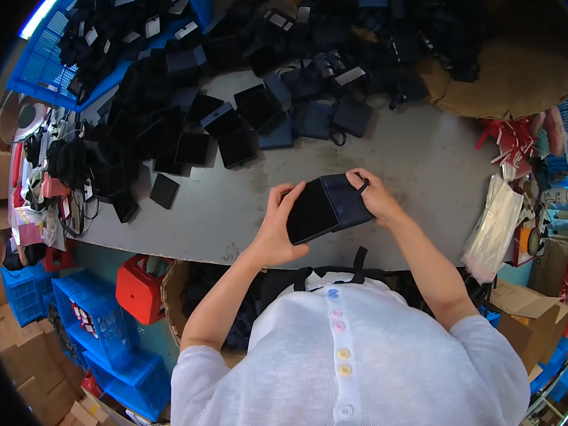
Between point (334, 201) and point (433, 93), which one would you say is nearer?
point (334, 201)

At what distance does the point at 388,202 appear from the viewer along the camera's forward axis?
338 millimetres

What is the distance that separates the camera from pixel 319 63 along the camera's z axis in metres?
0.470

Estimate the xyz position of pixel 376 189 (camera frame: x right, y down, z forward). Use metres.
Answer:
(0.156, -0.040, 0.351)

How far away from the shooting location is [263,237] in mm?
342

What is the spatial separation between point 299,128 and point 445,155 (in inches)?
18.62

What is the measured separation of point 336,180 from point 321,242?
259mm

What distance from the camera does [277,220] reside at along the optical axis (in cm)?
34.3

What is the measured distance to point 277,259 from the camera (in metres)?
0.336

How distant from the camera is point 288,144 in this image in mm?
555

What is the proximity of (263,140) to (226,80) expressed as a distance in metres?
0.246

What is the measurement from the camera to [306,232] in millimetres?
355

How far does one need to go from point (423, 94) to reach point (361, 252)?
0.527 metres

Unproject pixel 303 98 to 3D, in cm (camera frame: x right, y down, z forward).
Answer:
(4.5, -30.0, 52.2)

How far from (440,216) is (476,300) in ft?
1.663

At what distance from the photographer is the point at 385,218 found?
1.144 feet

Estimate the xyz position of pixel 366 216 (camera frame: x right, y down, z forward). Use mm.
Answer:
(142, 5, 364)

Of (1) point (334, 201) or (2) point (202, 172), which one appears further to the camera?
(2) point (202, 172)

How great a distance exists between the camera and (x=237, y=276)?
33.6 centimetres

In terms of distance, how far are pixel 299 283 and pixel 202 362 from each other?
236 millimetres
